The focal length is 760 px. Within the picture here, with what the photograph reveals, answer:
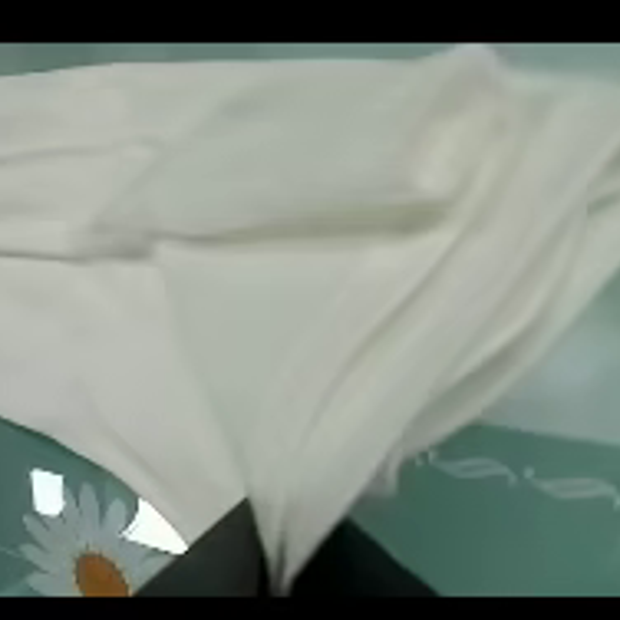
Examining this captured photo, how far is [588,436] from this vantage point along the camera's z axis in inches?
9.46

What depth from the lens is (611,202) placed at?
8.35 inches

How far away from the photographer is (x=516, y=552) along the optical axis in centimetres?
26.0

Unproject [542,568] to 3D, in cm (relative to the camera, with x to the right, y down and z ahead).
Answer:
(8.0, 8.9, 25.8)

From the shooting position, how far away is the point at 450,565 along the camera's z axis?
27.0cm

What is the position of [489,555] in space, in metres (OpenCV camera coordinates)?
(0.063, 0.086, 0.263)

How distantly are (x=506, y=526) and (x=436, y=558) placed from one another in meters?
0.030

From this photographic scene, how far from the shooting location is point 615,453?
239 mm

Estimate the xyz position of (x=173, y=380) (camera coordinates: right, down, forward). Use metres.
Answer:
(-0.049, 0.025, 0.266)

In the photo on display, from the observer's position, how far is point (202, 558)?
143 millimetres

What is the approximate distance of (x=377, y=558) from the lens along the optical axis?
0.146 meters

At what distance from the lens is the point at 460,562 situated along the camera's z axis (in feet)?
0.880

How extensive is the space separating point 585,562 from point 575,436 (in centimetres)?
4.6

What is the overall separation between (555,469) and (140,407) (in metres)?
0.145

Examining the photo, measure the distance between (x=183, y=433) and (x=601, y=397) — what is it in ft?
0.454

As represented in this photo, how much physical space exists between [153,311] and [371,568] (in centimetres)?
15.4

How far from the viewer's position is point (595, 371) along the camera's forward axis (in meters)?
0.231
